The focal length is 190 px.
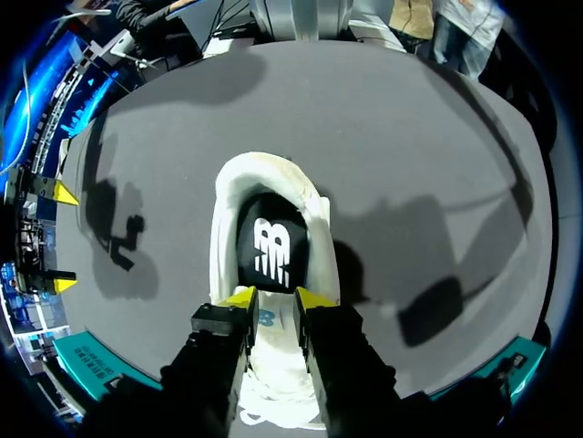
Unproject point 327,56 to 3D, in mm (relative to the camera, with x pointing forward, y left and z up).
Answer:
(217, -66, 253)

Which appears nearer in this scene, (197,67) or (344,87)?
(344,87)

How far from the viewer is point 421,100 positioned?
0.193 metres

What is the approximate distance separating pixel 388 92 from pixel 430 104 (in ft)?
0.248

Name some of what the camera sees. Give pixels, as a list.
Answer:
- shoe tongue (266, 320)

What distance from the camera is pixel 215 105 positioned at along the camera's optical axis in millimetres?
228

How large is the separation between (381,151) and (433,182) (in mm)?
79

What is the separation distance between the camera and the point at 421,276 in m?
0.175

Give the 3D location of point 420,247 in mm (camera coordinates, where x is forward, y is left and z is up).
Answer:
(179, -154, -34)

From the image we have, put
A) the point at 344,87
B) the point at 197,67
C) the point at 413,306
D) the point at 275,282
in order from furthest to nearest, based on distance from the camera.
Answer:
the point at 197,67 > the point at 344,87 > the point at 413,306 > the point at 275,282

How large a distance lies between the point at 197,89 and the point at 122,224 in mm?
249

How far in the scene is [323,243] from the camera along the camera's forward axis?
113 millimetres

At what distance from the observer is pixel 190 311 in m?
0.204

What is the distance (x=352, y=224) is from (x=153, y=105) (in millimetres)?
385

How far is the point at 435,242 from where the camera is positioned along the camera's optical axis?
17.7 centimetres

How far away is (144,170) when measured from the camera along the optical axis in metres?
0.234

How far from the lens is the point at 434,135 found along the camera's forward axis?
0.614 feet

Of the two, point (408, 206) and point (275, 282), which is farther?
point (408, 206)
